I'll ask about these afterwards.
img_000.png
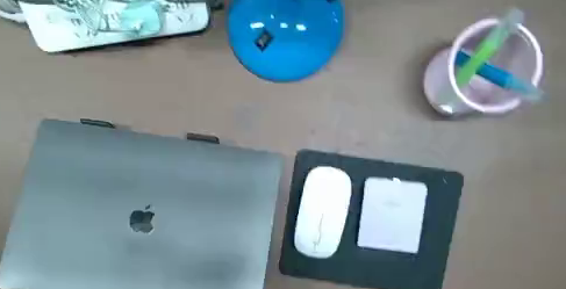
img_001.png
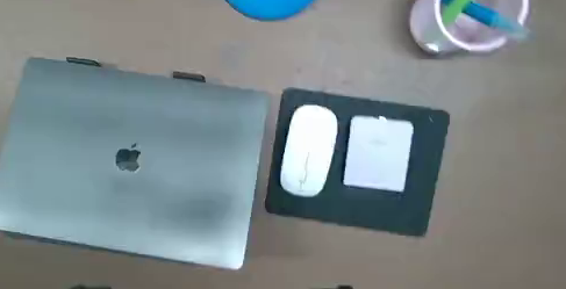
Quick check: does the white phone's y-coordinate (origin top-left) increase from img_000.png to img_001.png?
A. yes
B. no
B
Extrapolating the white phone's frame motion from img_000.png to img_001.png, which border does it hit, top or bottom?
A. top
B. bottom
A
